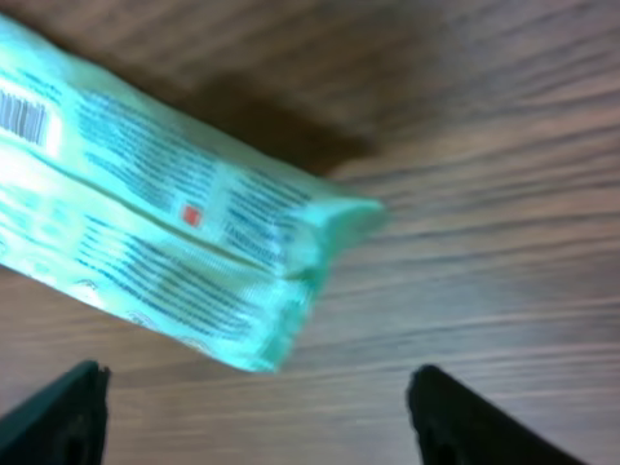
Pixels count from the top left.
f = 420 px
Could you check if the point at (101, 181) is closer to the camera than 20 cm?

Yes.

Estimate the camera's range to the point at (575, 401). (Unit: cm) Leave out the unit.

16.4

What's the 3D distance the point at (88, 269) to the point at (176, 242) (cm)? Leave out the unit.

3.3

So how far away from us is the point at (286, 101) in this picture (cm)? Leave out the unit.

12.2

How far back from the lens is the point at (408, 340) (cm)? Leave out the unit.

15.8

